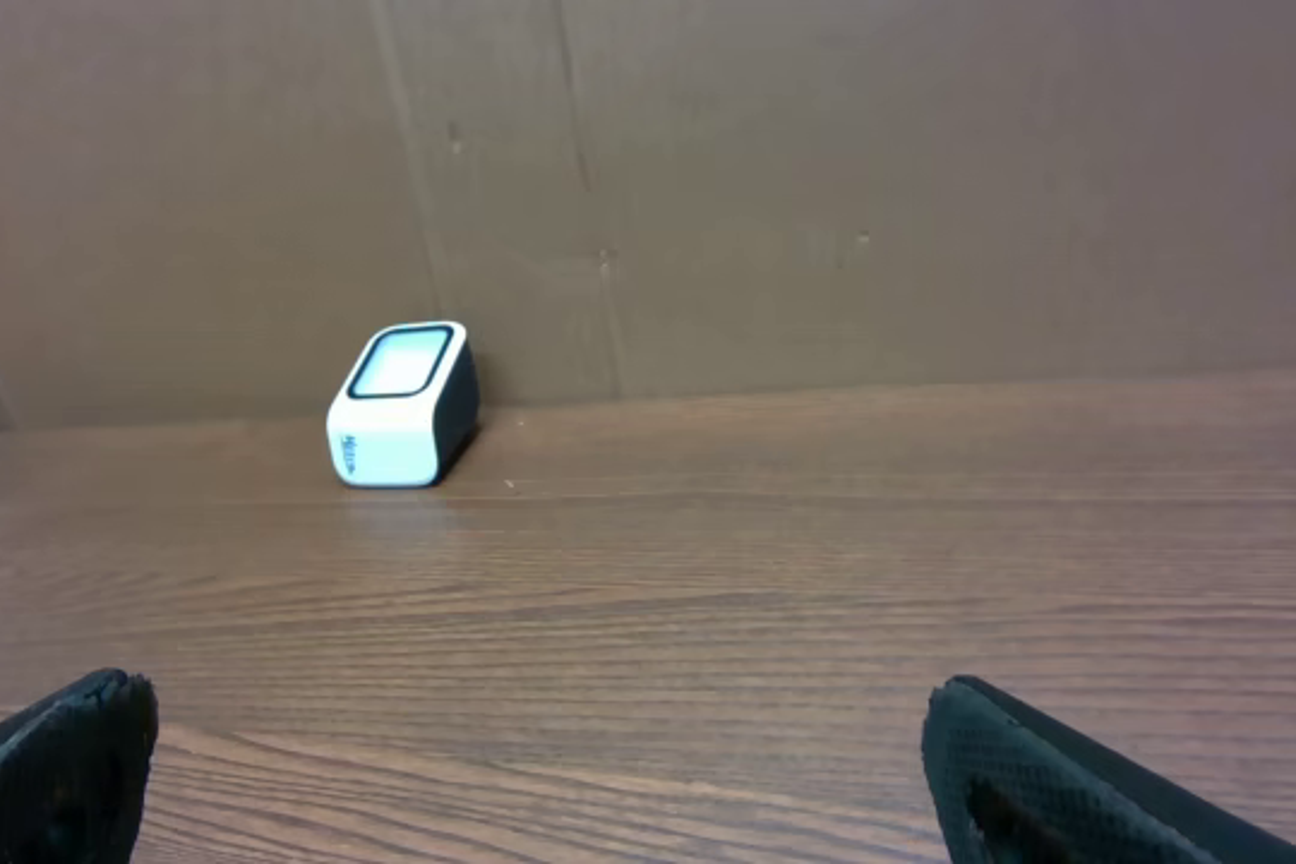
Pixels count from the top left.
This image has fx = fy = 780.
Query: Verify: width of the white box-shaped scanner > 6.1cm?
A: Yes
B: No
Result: A
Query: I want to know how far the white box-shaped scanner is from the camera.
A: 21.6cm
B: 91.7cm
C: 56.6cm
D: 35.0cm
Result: C
